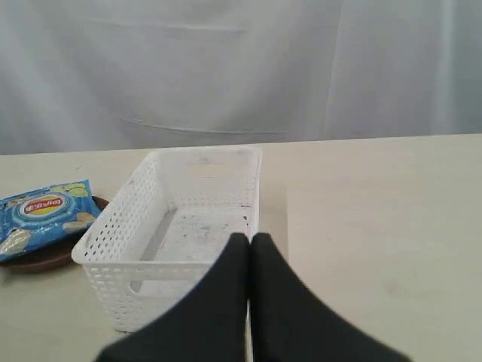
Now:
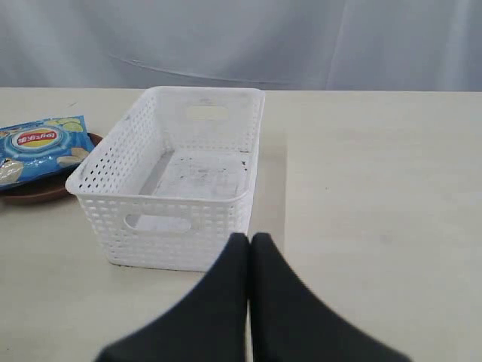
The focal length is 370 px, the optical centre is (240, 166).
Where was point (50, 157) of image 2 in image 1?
[56, 224]
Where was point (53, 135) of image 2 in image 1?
[59, 201]
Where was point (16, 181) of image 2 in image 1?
[23, 250]
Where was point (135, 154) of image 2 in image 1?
[139, 216]
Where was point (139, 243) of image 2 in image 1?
[144, 308]
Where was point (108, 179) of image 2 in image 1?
[113, 244]
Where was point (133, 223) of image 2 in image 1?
[137, 289]
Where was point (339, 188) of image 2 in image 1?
[340, 239]
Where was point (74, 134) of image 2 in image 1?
[79, 199]
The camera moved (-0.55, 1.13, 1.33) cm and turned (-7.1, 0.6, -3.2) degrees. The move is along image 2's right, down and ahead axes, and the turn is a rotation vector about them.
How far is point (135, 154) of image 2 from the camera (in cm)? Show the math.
Match in image 1: (139, 216)
Lens distortion: small
With the camera's turn undone = (139, 216) rotated by (7.1, -0.6, 3.2) degrees = (134, 164)
Shift in y = 164 - 154 = 10 px
Pixels from centre = 164 - 166 = -2 px
Depth = (focal length * move down - pixels from centre * move ahead) / shift = (370 * 1.13 - (-2) * 1.33) / 10 = (418.1 - (-2.66)) / 10 = 420.76 / 10 = 42.1 cm
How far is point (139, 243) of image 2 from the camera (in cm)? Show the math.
Match in image 1: (144, 308)
Lens distortion: small
With the camera's turn undone = (144, 308) rotated by (7.1, -0.6, 3.2) degrees = (137, 252)
Shift in y = 252 - 243 = 9 px, too small to triangulate
Depth by eye ~ 32.1 cm
